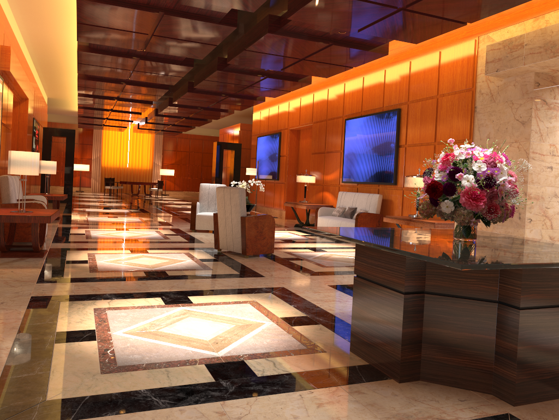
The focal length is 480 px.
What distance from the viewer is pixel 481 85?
7.41 metres

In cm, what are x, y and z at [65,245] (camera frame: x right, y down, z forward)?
(-308, 79, 697)

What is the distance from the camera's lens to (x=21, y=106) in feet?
37.6

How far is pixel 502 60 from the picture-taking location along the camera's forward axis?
6.62m

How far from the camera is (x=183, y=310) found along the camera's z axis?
3.84 metres

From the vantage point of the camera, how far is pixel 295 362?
2.86m

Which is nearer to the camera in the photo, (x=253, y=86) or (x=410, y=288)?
(x=410, y=288)

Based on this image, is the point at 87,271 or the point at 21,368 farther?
the point at 87,271

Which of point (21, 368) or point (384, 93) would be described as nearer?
point (21, 368)

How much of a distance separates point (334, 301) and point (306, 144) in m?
9.68

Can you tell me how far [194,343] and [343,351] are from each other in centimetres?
95

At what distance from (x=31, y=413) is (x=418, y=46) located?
8431 millimetres

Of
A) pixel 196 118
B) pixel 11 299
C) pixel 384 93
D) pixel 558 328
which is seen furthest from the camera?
pixel 196 118

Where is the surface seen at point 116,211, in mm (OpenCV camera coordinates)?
(-4629, 602, 13695)

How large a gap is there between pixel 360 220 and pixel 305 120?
4.75m

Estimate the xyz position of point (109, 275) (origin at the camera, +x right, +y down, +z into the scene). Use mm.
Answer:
(-1770, 883, 5052)

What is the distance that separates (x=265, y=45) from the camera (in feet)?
25.8

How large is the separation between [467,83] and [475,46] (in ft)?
1.88

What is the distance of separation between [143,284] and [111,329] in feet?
4.74

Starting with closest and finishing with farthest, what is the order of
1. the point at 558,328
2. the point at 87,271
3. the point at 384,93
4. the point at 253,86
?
the point at 558,328 → the point at 87,271 → the point at 384,93 → the point at 253,86

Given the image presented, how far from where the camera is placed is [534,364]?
8.06 feet

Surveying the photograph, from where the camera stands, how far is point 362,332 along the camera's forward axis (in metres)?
2.98

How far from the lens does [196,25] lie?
707 centimetres
